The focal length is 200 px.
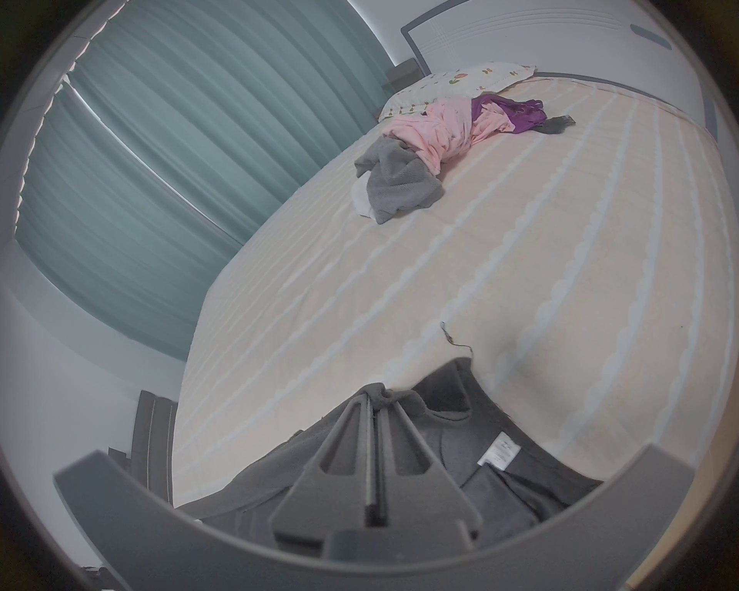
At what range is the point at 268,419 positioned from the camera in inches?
10.00

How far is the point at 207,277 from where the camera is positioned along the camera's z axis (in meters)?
1.323

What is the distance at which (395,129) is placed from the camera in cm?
28.5

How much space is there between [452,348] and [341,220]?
1.217ft

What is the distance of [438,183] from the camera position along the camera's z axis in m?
0.279

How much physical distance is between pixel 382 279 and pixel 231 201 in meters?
1.385

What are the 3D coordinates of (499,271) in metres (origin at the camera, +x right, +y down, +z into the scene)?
(0.136, -0.025, 0.186)

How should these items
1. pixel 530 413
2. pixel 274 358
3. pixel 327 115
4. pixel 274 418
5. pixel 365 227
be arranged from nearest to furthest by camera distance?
pixel 530 413
pixel 274 418
pixel 274 358
pixel 365 227
pixel 327 115

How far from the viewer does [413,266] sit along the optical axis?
0.837 feet

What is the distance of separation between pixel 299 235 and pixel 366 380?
0.476 meters

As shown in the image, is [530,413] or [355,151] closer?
[530,413]

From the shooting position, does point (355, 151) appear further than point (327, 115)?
No

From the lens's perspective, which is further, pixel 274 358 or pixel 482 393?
pixel 274 358

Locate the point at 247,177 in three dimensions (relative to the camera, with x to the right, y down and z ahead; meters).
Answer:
(-0.792, -0.759, 1.052)

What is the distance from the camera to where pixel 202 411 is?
0.391m

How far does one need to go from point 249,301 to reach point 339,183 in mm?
473

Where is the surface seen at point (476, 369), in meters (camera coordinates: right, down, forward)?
(0.094, 0.065, 0.156)

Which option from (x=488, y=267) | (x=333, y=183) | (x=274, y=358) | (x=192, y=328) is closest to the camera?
(x=488, y=267)

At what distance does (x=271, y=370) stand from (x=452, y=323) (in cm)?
29.2

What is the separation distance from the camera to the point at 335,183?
2.114 ft

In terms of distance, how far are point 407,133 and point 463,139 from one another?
0.405 feet

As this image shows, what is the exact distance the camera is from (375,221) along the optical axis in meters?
0.359

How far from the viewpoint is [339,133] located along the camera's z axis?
112.7 centimetres
